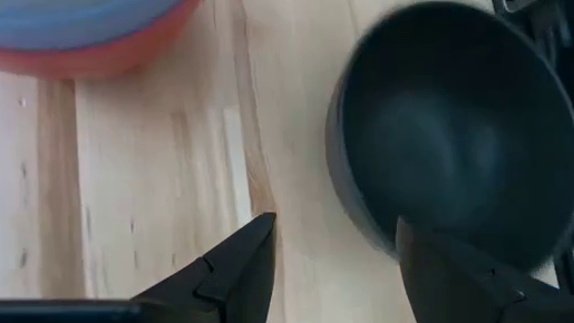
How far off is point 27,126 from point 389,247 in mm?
192

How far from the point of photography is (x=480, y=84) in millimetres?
221

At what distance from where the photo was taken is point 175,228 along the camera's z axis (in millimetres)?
203

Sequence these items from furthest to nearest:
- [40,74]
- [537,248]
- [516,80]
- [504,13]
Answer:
[504,13], [516,80], [537,248], [40,74]

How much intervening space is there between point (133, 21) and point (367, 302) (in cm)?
19.7

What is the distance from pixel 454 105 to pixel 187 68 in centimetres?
17.1

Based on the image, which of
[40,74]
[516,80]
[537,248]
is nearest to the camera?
[40,74]

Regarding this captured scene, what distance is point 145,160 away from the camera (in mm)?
206

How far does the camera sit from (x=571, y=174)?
193 millimetres

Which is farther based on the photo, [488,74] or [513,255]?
[488,74]

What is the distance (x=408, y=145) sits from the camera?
0.230 meters

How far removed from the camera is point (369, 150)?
0.220 metres

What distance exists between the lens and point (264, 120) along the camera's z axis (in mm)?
229

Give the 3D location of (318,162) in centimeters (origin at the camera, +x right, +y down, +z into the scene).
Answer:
(2.1, 0.0, 23.4)

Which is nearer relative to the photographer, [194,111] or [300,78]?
[194,111]

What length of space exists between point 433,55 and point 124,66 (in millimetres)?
169

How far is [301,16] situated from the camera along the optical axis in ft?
0.827

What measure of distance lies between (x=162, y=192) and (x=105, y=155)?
3.5cm

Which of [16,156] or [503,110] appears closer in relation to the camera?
[16,156]

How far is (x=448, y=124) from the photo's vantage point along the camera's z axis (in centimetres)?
23.3

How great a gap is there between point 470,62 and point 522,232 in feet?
0.344

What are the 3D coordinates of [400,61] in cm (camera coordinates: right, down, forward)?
(6.7, -5.9, 20.9)

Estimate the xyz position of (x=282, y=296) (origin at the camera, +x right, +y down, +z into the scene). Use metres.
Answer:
(-0.002, 0.079, 0.211)
